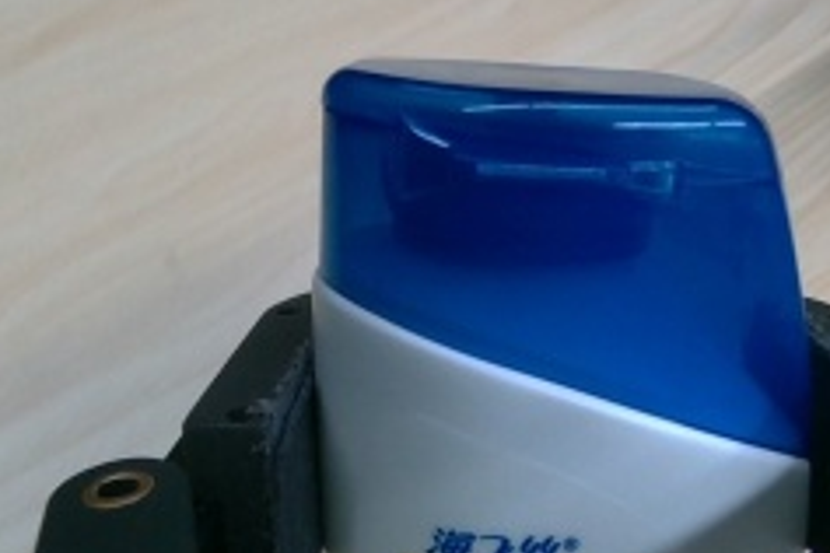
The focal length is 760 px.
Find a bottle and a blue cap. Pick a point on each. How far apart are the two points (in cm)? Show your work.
Bottle: pixel (555, 292), depth ~ 7.1 cm
Blue cap: pixel (555, 225), depth ~ 7.0 cm
Gap across the image ~ 0.6 cm
Depth gap = 7.1 - 7.0 = 0.1 cm
Straight-line distance = sqrt(gap across the image**2 + depth gap**2) = sqrt(0.6**2 + 0.1**2) = 0.6 cm
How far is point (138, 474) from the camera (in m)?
0.068
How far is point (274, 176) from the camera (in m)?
0.238
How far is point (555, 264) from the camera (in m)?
0.070
